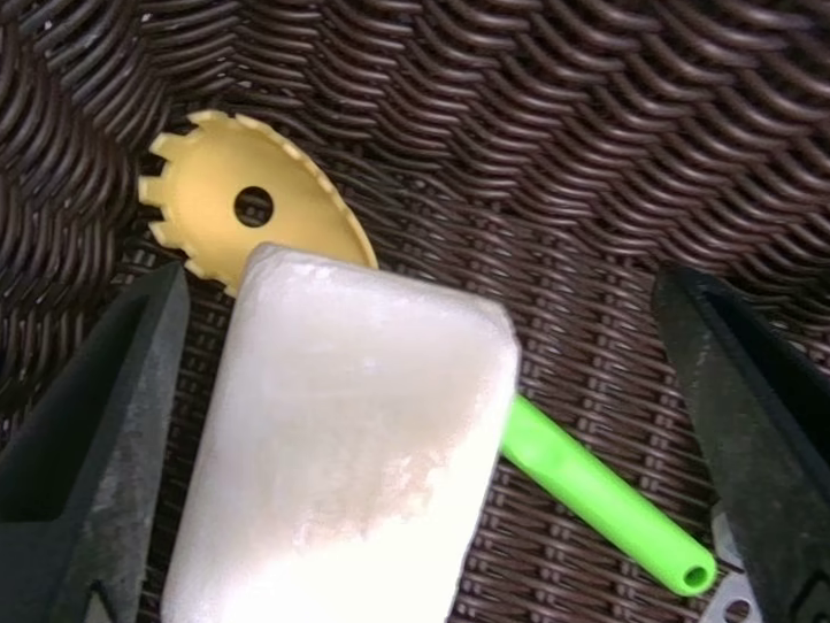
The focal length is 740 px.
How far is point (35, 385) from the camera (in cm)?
17.0
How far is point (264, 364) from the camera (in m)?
0.152
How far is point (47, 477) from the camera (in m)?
0.081
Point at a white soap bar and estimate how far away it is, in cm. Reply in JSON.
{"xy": [367, 377], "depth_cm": 15.3}
